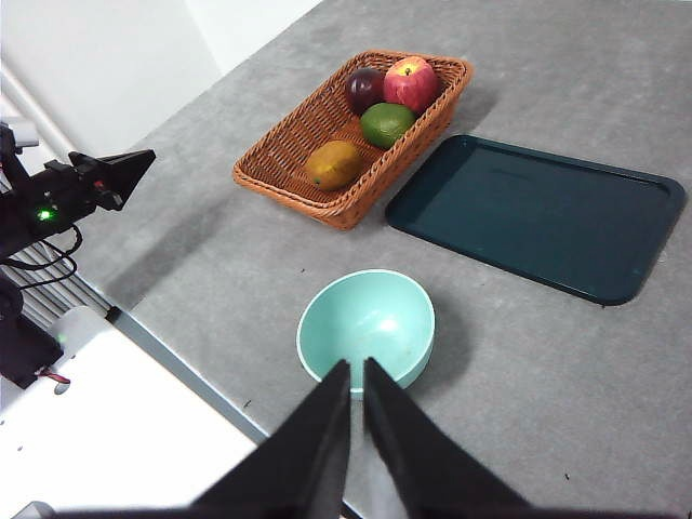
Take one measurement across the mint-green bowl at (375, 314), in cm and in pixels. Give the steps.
Real size ≈ 11.8 cm
Edge pixels: (297, 349), (434, 316)
Apparent size = √((434 - 297)² + (349 - 316)²) = 141 px
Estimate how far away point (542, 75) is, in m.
0.659
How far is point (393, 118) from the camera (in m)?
0.588
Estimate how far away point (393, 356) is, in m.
0.439
